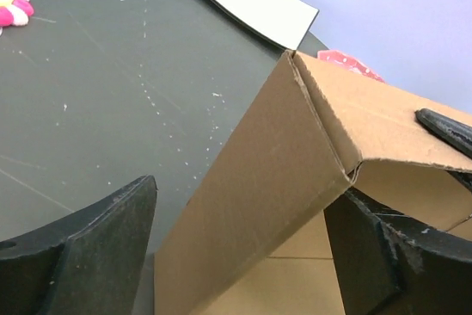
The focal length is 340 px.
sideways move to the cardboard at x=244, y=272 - right by 0.003 m
